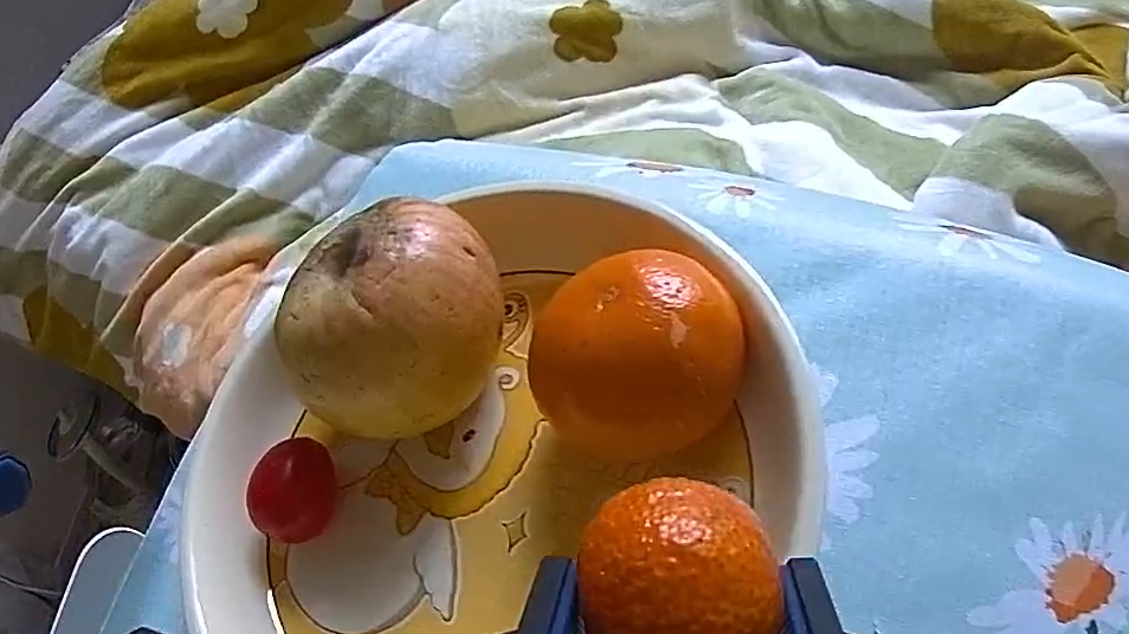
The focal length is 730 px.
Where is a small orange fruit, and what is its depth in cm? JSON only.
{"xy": [681, 592], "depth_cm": 9.7}
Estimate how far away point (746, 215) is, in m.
0.255
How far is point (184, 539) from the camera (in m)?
0.191
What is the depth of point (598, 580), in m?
0.101
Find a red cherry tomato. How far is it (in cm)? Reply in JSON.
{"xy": [292, 479], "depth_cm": 20.2}
